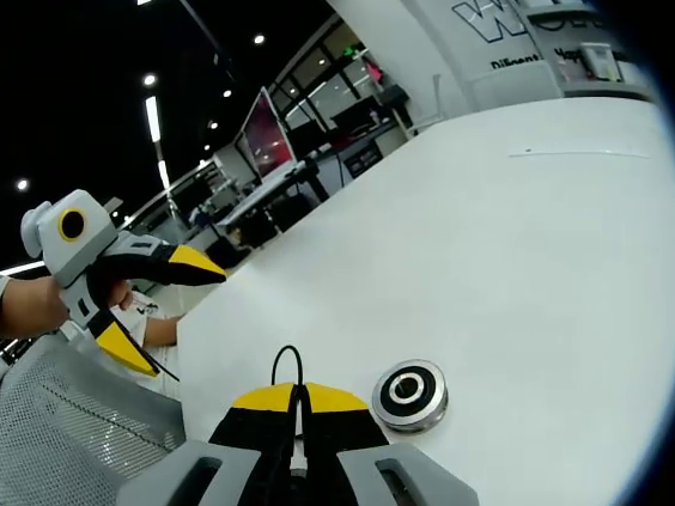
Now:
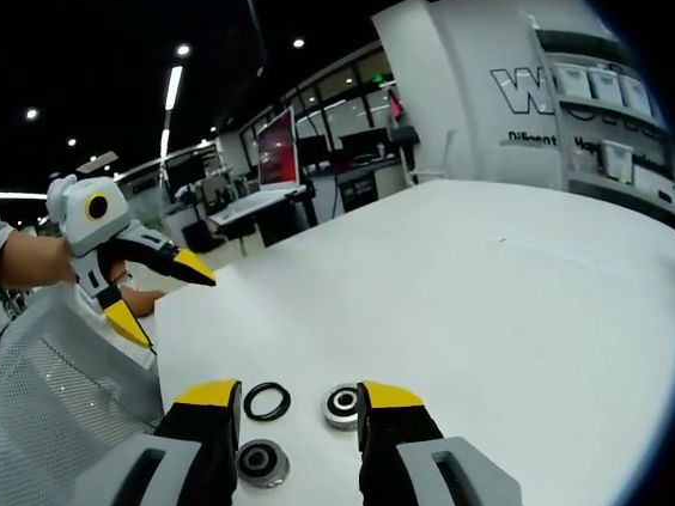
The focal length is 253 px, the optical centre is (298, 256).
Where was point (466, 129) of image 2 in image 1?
[450, 71]
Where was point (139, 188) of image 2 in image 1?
[153, 224]
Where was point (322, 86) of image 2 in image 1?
[298, 75]
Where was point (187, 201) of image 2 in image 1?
[202, 222]
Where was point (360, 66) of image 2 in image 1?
[328, 44]
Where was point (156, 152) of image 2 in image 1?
[158, 185]
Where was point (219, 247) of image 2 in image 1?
[245, 257]
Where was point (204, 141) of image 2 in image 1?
[202, 162]
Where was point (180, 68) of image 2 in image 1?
[153, 99]
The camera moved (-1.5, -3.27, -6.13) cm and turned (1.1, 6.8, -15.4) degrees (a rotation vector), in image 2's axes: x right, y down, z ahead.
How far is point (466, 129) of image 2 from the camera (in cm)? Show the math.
Same point in image 1: (450, 71)
Lens distortion: too large to triangulate
Depth ≈ 152.3 cm
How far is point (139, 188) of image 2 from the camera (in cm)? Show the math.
Same point in image 1: (153, 224)
Lens distortion: too large to triangulate
Depth ≈ 423.8 cm
